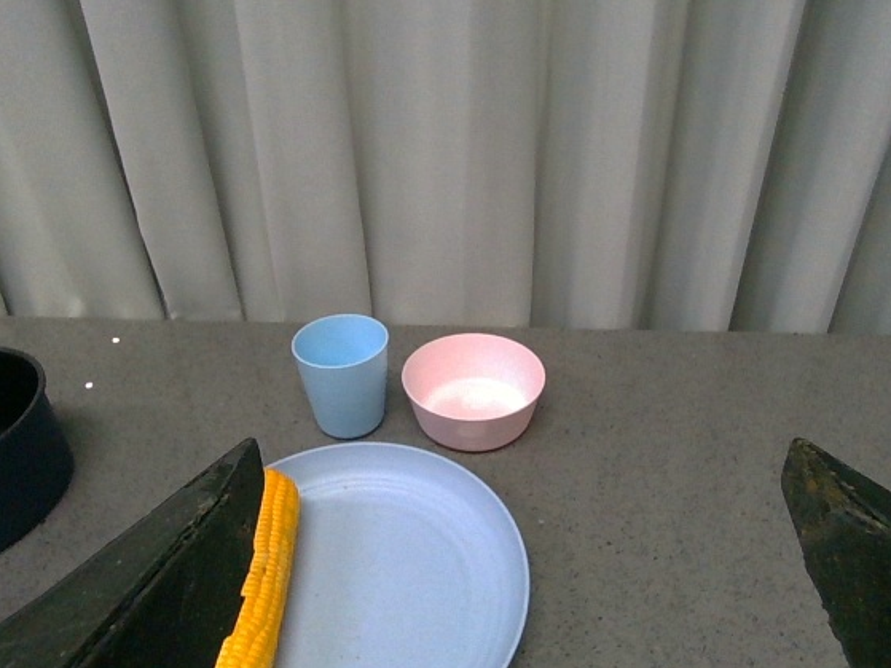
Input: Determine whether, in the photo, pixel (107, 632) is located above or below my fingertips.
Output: Below
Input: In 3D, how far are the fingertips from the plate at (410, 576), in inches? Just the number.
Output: 13.6
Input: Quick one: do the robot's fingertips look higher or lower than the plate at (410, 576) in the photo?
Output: Higher
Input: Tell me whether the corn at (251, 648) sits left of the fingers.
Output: Yes
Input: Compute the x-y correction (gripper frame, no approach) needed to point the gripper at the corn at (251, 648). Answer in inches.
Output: left 4.6; down 9.7
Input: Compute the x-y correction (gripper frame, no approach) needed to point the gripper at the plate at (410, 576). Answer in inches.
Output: left 1.6; down 11.1
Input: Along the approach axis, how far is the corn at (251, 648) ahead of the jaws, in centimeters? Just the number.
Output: 12.0
